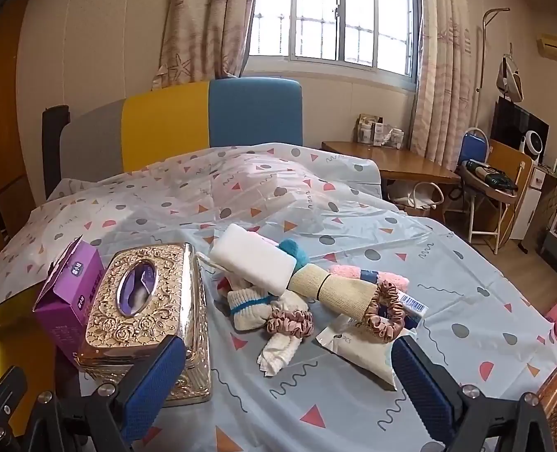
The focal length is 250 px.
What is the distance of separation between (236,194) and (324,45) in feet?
3.83

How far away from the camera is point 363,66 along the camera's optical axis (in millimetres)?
1226

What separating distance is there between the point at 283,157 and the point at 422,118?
95.9cm

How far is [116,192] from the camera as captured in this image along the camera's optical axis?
2.270 feet

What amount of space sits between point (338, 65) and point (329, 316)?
4.560 ft

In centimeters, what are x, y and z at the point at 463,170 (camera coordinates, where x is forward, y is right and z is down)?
(130.3, 118.5, -41.2)

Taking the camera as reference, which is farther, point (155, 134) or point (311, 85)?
point (311, 85)

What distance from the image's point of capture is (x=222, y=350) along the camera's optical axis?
10.59 inches

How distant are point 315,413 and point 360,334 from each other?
10.6cm

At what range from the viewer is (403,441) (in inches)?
6.28

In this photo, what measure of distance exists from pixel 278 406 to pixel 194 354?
0.358 feet

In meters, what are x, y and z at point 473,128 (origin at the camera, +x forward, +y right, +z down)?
(1.318, 1.365, -0.767)

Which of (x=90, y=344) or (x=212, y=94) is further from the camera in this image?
(x=212, y=94)

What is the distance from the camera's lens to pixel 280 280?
29.3 centimetres

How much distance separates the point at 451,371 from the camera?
0.738 ft

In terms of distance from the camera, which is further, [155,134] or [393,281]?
[155,134]

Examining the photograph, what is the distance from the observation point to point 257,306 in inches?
11.66

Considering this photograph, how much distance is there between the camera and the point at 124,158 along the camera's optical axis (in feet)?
2.94

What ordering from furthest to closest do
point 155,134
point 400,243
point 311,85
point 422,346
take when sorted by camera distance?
1. point 311,85
2. point 155,134
3. point 400,243
4. point 422,346

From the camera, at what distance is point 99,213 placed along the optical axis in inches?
22.13

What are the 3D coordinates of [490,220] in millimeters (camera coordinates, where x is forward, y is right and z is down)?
(1428, 1597, -108)

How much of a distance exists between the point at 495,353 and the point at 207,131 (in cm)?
108.1

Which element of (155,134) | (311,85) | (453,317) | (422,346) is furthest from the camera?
(311,85)
